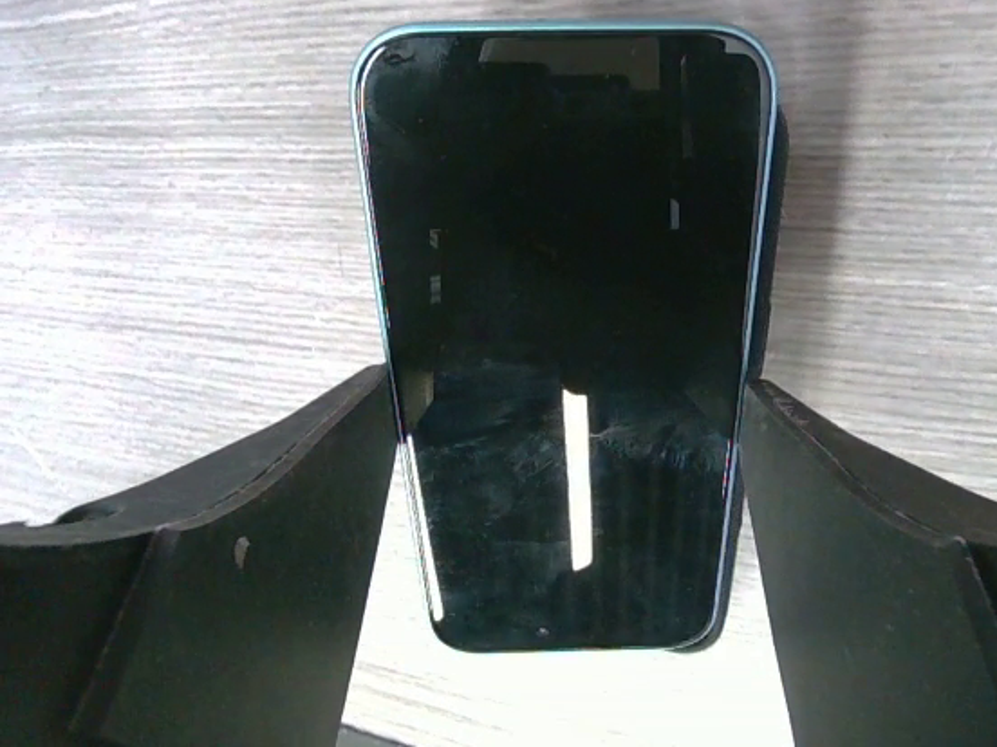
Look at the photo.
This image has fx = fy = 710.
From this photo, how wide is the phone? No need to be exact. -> Around 7 cm
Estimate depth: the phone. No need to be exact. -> Around 12 cm
